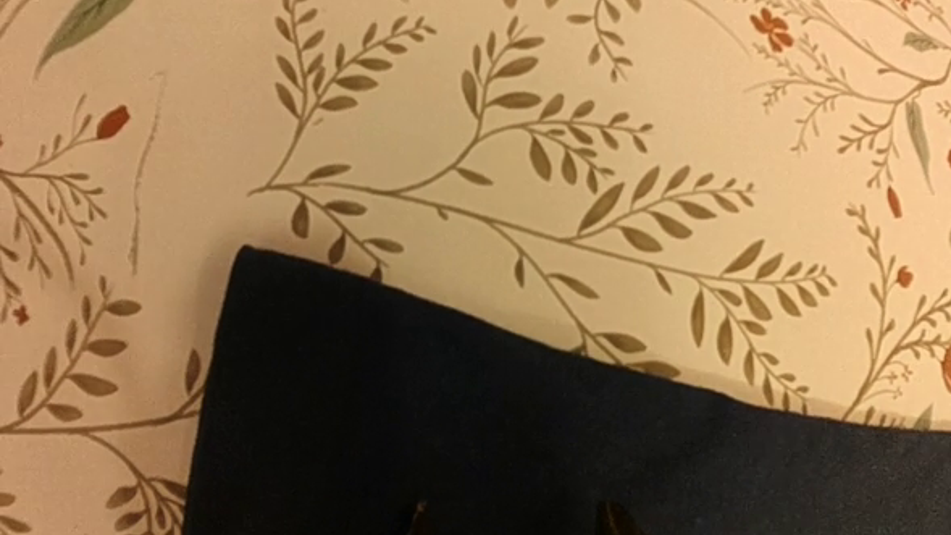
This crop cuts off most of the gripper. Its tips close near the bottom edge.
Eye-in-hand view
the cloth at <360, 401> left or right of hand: left
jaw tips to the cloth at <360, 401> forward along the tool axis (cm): 1.3
